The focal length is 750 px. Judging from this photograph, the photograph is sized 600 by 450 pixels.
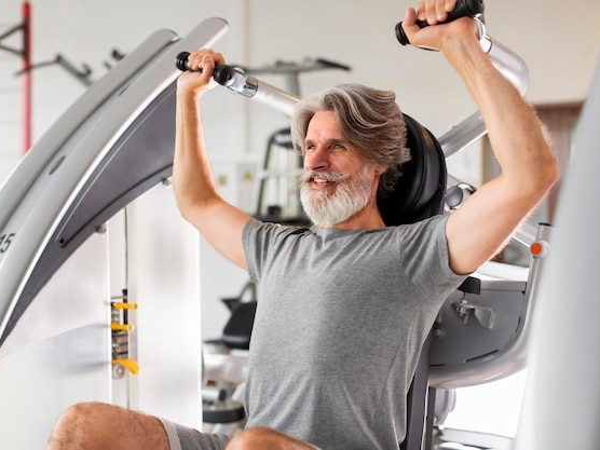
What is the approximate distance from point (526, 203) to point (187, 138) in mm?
910

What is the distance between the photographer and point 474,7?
119 centimetres

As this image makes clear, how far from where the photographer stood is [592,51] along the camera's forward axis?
16.5ft

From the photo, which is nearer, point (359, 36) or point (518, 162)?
point (518, 162)

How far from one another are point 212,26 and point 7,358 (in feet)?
3.34

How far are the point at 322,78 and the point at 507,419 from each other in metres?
3.51

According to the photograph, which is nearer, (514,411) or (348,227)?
(348,227)

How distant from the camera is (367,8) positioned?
5524 millimetres

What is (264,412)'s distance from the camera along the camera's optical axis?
1521mm

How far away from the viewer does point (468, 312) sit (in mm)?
1948

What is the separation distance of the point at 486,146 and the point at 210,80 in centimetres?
374

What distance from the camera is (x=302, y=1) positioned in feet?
18.7

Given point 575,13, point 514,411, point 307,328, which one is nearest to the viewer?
point 307,328

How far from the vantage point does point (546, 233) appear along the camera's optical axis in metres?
2.02

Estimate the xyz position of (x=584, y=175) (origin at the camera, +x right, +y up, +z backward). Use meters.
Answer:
(0.14, 0.02, -0.37)

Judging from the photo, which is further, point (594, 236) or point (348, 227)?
point (348, 227)

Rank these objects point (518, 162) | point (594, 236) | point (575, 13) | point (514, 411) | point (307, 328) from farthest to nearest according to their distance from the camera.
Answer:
point (575, 13) > point (514, 411) > point (307, 328) > point (518, 162) > point (594, 236)

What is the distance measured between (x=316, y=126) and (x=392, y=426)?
2.28 ft

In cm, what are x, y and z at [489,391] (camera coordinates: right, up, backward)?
(69, -60, -272)

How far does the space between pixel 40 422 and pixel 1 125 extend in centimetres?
478

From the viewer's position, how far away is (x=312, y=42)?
5.68 m

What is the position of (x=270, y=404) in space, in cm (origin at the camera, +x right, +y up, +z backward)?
(-6, -36, -152)

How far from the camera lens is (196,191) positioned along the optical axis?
1840mm
